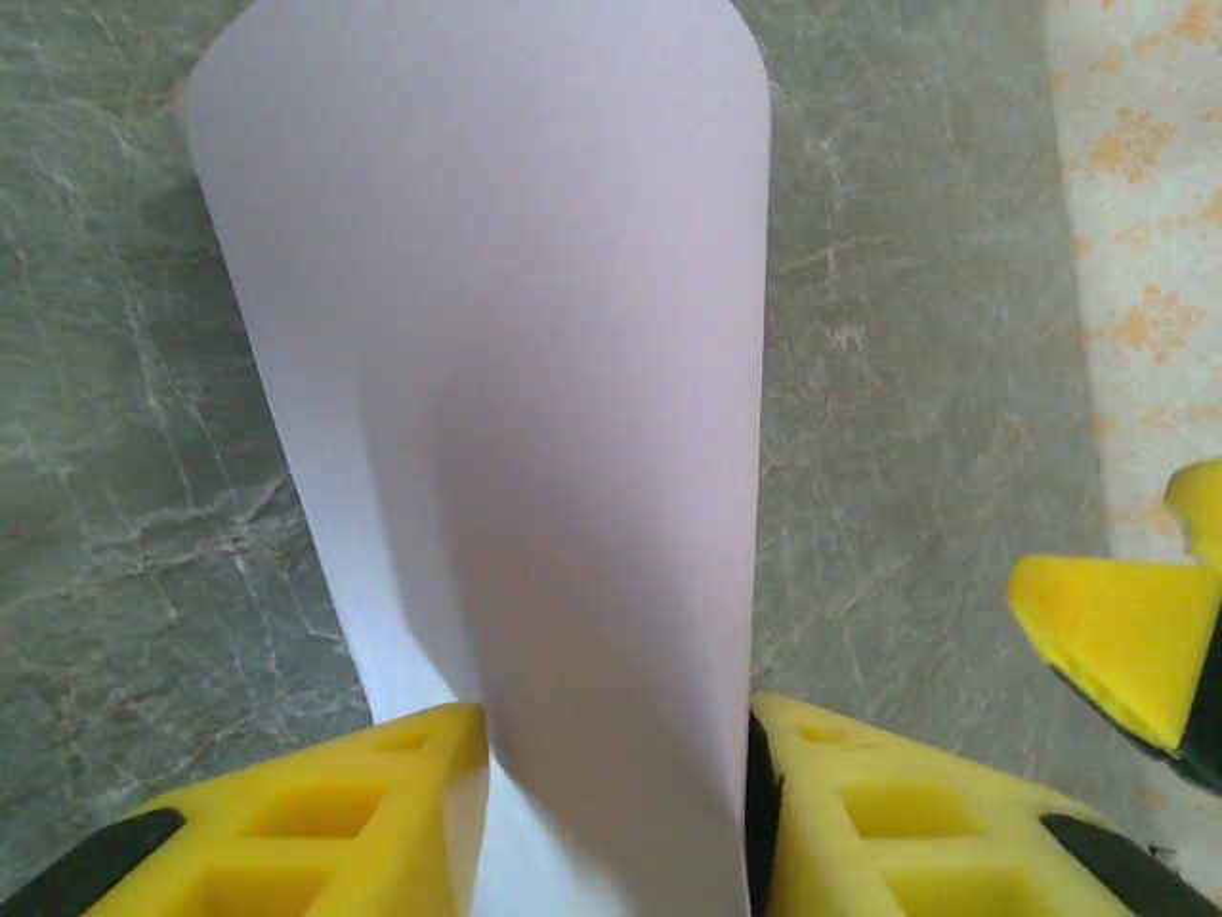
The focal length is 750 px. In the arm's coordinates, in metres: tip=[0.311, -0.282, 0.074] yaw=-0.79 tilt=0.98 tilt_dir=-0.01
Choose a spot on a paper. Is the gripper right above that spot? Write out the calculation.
Paper: pixel (489, 209)
Spot straight below the gripper: (611, 738)
Offset right in the picture ≈ -0.027 m
Offset up in the picture ≈ 0.058 m
Picture right, in the arm's axes = (cos(yaw), sin(yaw)) = (cos(-0.79), sin(-0.79)) = (0.704, -0.710)
Picture up, in the arm's axes = (-sin(yaw), cos(yaw)) = (0.710, 0.704)
Move = offset right × picture right + offset up × picture up = -0.027 × (0.704, -0.710) + 0.058 × (0.710, 0.704) = (0.022, 0.060) m
New position = tip + move = (0.311, -0.282) + (0.022, 0.060) = (0.333, -0.222) m
Distance to move = √(0.022² + 0.060²) = 0.064 m
Lined up (within 0.02 m)? 0.064 ≥ 0.02, so no
